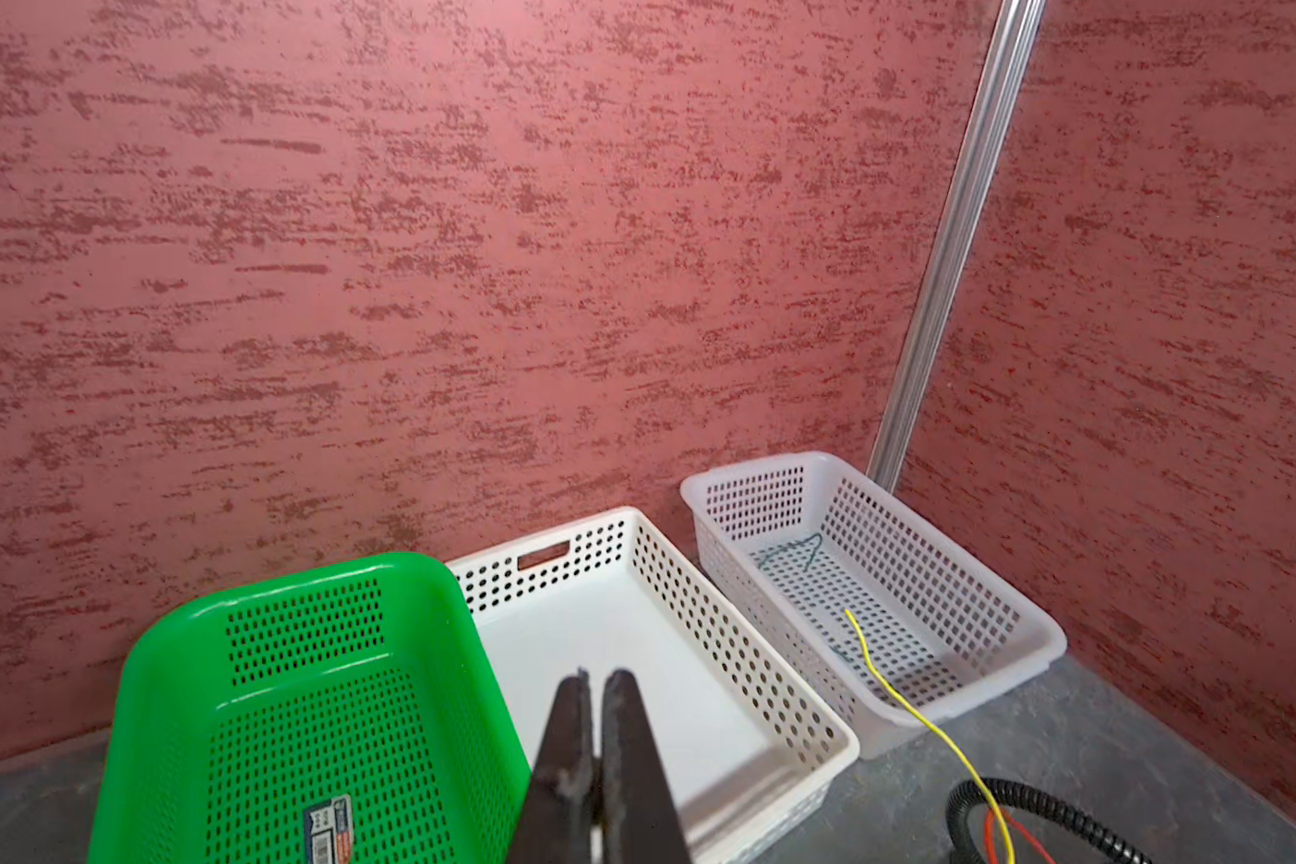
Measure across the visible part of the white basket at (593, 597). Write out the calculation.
Actual span ≈ 35.2 cm
Edge pixels: (499, 546), (780, 835)
Span in the image = √((780 − 499)² + (835 − 546)²) = 403 px
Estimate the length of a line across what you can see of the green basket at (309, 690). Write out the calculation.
Actual span ≈ 27.9 cm
Edge pixels: (112, 734), (513, 730)
Span in the image = √((513 − 112)² + (734 − 730)²) = 401 px
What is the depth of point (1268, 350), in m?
0.618
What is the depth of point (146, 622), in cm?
54.3
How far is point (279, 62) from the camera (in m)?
0.433
